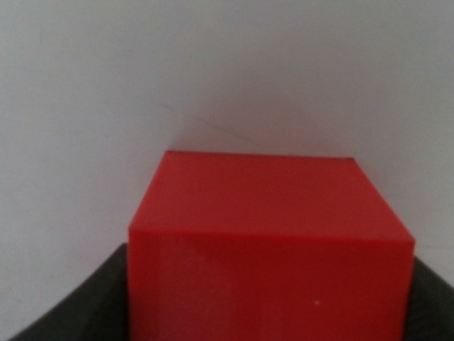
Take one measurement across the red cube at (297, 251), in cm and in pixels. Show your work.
Actual span ≈ 5.0 cm
Opposite edges: (128, 251), (413, 251)
Span in pixels = 413 - 128 = 285 px
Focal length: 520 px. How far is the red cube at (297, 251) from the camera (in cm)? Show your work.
Depth = focal length · actual span / span in pixels = 520 · 5.0 / 285 = 9.1 cm
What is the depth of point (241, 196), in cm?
10.7
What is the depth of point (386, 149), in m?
0.139
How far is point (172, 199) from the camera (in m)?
0.103
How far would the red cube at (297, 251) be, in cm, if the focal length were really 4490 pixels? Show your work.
Depth = focal length · actual span / span in pixels = 4490 · 5.0 / 285 = 78.8 cm
